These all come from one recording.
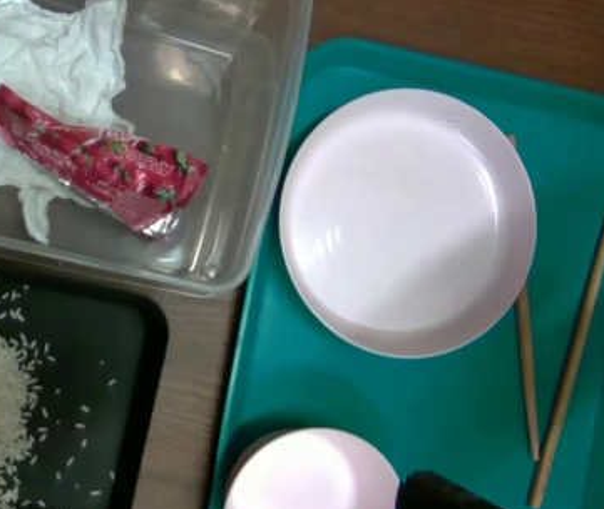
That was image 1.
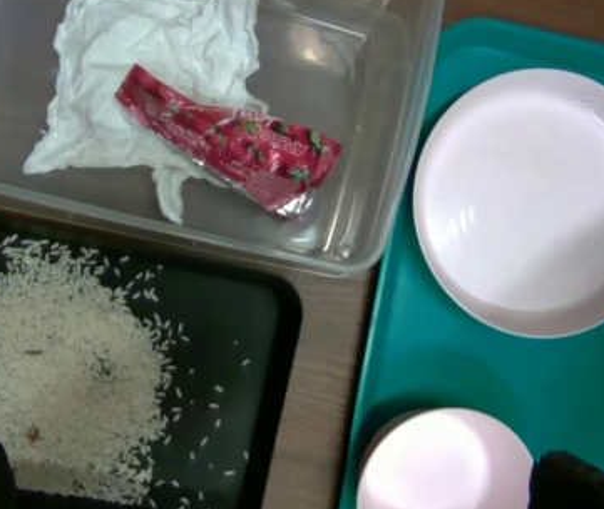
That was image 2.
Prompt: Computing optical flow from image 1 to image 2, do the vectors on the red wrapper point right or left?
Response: right

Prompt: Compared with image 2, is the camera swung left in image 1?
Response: no

